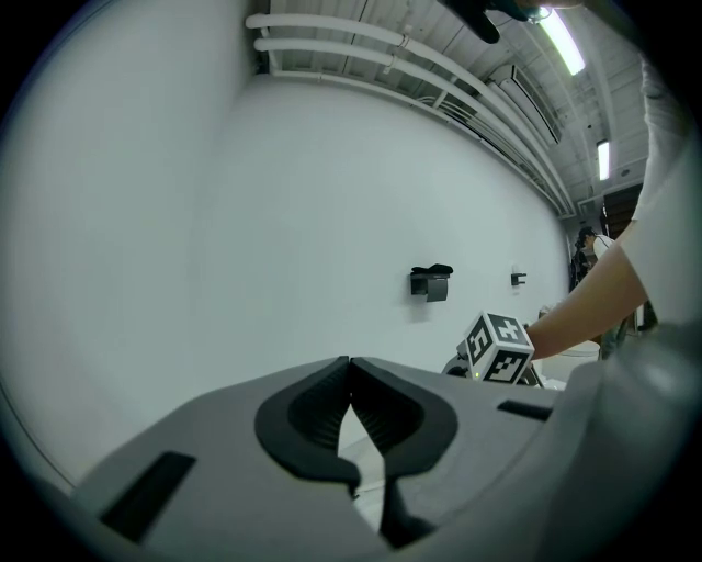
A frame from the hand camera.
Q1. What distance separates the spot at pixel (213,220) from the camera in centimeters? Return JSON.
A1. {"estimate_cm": 60.2}

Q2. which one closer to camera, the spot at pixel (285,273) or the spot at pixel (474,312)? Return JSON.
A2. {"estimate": "spot at pixel (285,273)"}

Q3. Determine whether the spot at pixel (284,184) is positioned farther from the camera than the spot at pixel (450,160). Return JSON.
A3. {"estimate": false}

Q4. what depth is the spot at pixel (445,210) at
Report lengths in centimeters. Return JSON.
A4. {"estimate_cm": 92.4}

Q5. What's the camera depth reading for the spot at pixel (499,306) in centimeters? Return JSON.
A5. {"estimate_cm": 99.6}

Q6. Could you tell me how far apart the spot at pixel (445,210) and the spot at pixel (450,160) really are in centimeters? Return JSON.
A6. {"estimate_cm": 52.6}

